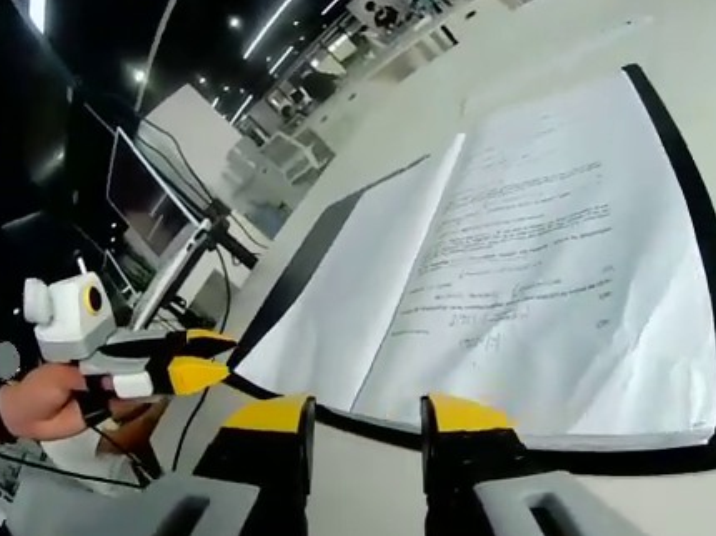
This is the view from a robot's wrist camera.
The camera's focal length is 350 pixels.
> What distance separates point (355, 104) from the camera?
About 98.2 inches
> What distance separates point (517, 115) from the camera?
About 11.4 inches
> What distance separates point (425, 310) from the camera?
About 8.4 inches
